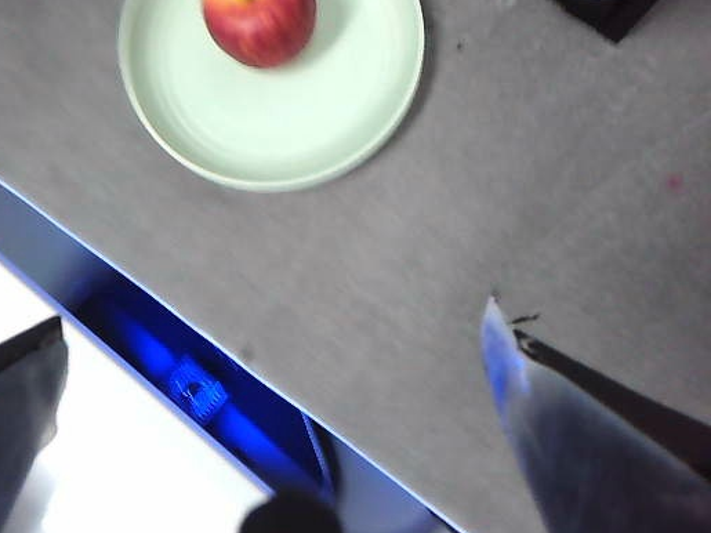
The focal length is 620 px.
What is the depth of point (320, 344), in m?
0.399
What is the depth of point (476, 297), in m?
0.394
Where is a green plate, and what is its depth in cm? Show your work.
Position in the image: (289, 126)
Opposite edges: (119, 43), (423, 43)
Apparent span = 423 - 119 = 304 px
Real span ≈ 20.1 cm
Distance = focal length * real span / apparent span = 620 * 20.1 / 304 = 41.0 cm
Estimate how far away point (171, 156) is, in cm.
43.0
